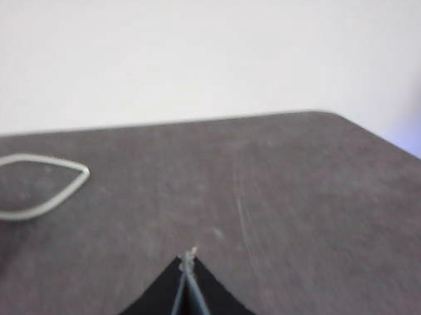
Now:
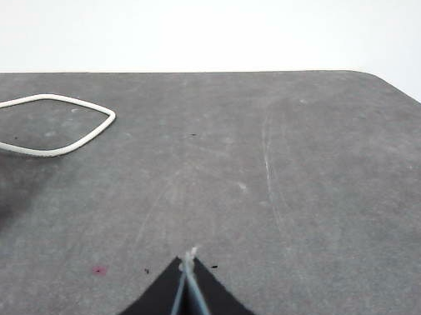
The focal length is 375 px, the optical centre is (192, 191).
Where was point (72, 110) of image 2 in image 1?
[46, 170]
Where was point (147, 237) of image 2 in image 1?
[124, 294]
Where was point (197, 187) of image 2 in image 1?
[173, 237]
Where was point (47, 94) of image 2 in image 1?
[20, 156]
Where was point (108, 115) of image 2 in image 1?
[82, 171]
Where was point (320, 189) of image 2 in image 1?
[292, 229]
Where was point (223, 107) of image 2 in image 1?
[195, 155]
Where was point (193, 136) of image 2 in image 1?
[167, 186]
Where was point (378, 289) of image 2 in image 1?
out of view
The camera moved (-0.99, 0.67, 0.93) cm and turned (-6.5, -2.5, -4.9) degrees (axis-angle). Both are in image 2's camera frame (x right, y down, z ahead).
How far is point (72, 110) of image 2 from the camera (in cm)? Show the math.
Same point in image 1: (46, 170)
Lens distortion: small
Corrected for the turn = (46, 170) rotated by (6.5, 2.5, 4.9) degrees = (67, 116)
Shift in y = 116 − 110 = 6 px, too small to triangulate
Estimated depth ≈ 55.7 cm
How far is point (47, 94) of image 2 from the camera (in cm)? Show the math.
Same point in image 1: (20, 156)
Lens distortion: small
Corrected for the turn = (20, 156) rotated by (6.5, 2.5, 4.9) degrees = (42, 100)
Shift in y = 100 − 94 = 6 px, too small to triangulate
Estimated depth ≈ 60.3 cm
